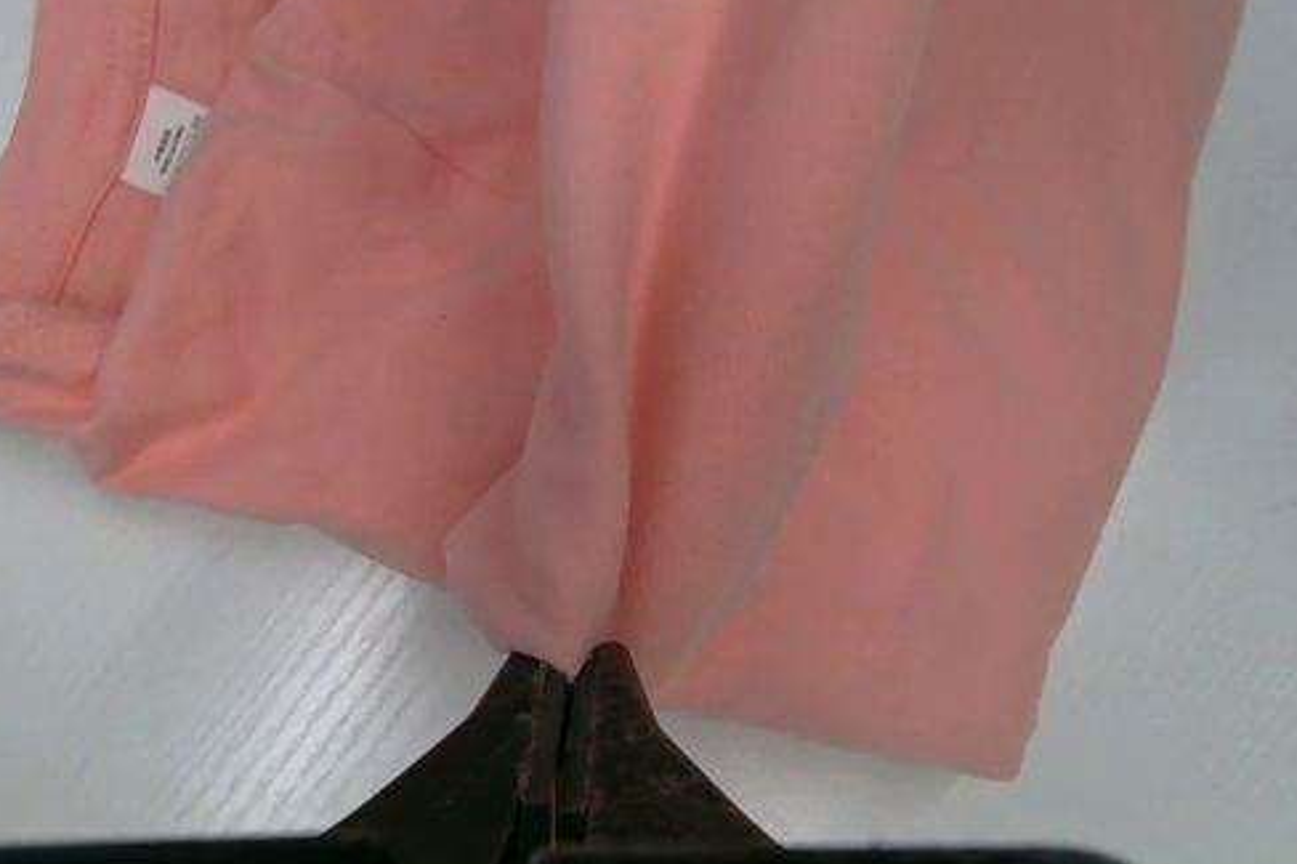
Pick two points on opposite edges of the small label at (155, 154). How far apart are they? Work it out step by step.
Physical span: about 2.3 cm
Edges: (142, 186), (180, 96)
Span in pixels = sqrt((180 - 142)^2 + (186 - 96)^2) = 98 px
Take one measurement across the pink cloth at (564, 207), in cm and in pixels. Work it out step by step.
Physical span: about 28.6 cm
Edges: (27, 88), (1165, 342)
Span in pixels = sqrt((1165 - 27)^2 + (342 - 88)^2) = 1166 px
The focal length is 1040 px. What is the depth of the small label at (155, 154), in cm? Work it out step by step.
Distance from the camera = focal length * physical span / span in pixels = 1040 * 2.3 / 98 = 24.4 cm
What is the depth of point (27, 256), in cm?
24.0
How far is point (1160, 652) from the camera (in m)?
0.28
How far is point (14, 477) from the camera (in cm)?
25.1
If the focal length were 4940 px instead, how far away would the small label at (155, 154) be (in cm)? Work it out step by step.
Distance from the camera = focal length * physical span / span in pixels = 4940 * 2.3 / 98 = 115.9 cm
